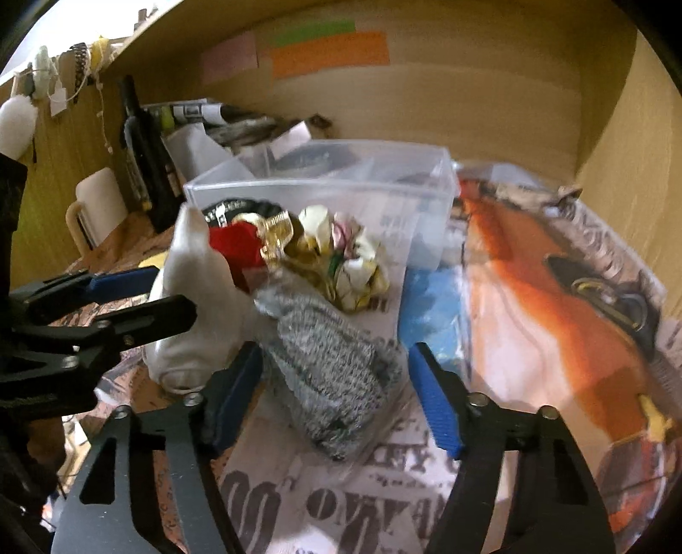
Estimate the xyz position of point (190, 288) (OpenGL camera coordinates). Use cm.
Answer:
(-6.4, -0.3, -10.5)

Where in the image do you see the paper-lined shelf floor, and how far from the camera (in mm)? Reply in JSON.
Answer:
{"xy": [341, 503], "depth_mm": 80}

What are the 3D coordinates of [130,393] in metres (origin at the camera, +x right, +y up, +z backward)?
(-0.137, -0.075, -0.126)

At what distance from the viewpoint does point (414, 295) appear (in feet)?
0.603

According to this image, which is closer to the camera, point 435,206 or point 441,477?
point 441,477

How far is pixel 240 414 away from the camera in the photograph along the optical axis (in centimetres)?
8.0

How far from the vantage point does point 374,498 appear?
0.080 m

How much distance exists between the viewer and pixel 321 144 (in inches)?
12.33

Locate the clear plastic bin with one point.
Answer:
(324,188)

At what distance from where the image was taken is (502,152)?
309 mm

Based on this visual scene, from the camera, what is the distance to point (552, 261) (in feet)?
0.646

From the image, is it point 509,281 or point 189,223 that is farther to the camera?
point 509,281

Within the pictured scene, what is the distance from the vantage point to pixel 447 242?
240mm

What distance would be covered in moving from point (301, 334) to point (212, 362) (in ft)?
0.182

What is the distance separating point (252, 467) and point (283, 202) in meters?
0.192

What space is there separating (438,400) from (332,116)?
44.1 centimetres

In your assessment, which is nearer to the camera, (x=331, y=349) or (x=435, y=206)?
(x=331, y=349)

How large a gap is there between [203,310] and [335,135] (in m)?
0.395

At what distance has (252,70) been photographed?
0.356 meters
